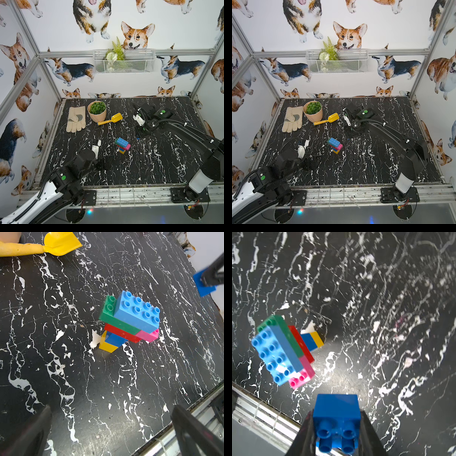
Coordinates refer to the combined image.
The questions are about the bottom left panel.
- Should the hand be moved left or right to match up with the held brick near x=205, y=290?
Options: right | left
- right
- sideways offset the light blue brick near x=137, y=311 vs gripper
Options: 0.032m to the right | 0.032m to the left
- 0.032m to the right
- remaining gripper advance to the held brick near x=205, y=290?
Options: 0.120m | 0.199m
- 0.120m
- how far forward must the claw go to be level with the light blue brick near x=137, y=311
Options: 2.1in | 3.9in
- 3.9in
